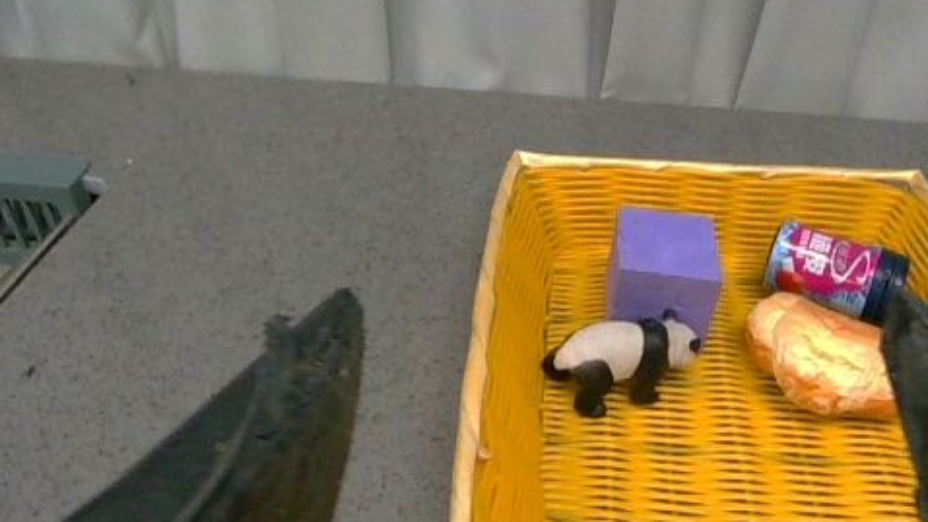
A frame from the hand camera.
Q: Operator question: how far should I jog the arm left/right and up/down to center on the yellow woven basket near (699, 491)?
A: right by 6.9 cm / down by 26.6 cm
Q: Along the approach direction, how far is the yellow woven basket near (699, 491) past the fingertips?
A: 17.6 cm
